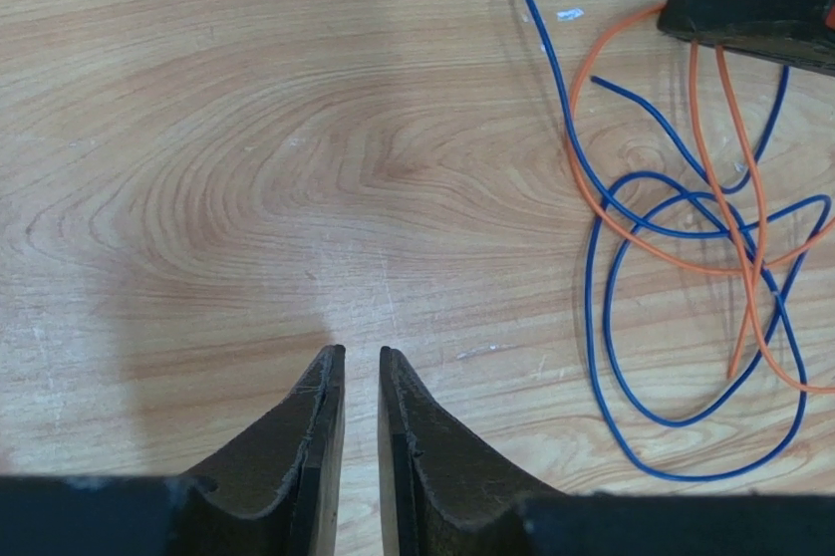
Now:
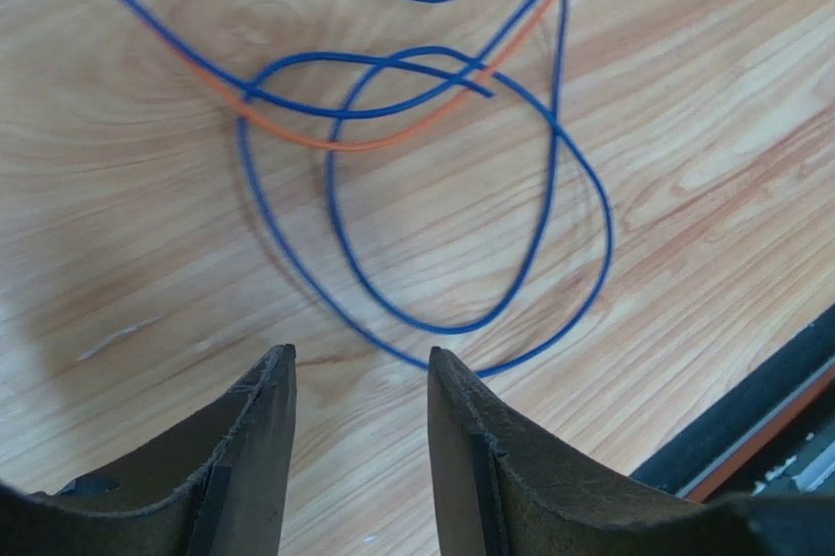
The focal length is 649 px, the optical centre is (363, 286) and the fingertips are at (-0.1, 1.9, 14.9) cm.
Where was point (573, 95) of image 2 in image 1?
[828, 279]
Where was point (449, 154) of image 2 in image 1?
[703, 299]
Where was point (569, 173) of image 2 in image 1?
[781, 342]
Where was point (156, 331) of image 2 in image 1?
[507, 355]
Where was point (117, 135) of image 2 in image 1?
[533, 208]
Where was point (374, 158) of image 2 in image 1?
[651, 285]
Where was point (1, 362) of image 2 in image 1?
[412, 340]
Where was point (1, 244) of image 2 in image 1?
[441, 258]
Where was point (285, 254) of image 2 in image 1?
[585, 334]
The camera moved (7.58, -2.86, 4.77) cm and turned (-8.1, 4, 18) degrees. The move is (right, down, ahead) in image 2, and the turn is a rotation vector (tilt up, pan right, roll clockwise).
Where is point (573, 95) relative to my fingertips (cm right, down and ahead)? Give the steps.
In image 1: (828, 279)
Lens distortion: small
Without the rotation = (828, 279) rotated by (8.1, -4, -18) degrees = (736, 56)
Shift in x = 736 − 573 = 163 px
Pixels from centre = 736 − 363 = 373 px
Depth = (focal length × move right − pixels from centre × move ahead) / shift = (649 × 7.58 − 373 × 4.77) / 163 = (4919.42 − 1779.21) / 163 = 3140.21 / 163 = 19.3 cm
Right of the camera = (x − centre x) × depth / focal length = (573 − 363) × 19.3 / 649 = 6.2 cm
Down from the camera = (y − centre y) × depth / focal length = (95 − 286) × 19.3 / 649 = -5.7 cm
Offset = (right, down, depth) − fingertips = (6.2, -5.7, 19.3) − (-0.1, 1.9, 14.9) = (6.3, -7.6, 4.4) cm
Is that point where the fingertips would close? no
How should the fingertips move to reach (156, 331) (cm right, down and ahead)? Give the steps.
In image 1: (507, 355)
Lens distortion: small
Without the rotation = (507, 355) rotated by (8.1, -4, -18) degrees = (461, 224)
Shift in x = 461 − 156 = 305 px
Pixels from centre = 461 − 363 = 98 px
Depth = (focal length × move right − pixels from centre × move ahead) / shift = (649 × 7.58 − 98 × 4.77) / 305 = (4919.42 − 467.46) / 305 = 4451.96 / 305 = 14.6 cm
Right of the camera = (x − centre x) × depth / focal length = (156 − 363) × 14.6 / 649 = -4.7 cm
Down from the camera = (y − centre y) × depth / focal length = (331 − 286) × 14.6 / 649 = 1.0 cm
Offset = (right, down, depth) − fingertips = (-4.7, 1.0, 14.6) − (-0.1, 1.9, 14.9) = (-4.6, -0.9, -0.3) cm
Is that point where the fingertips would close? maybe
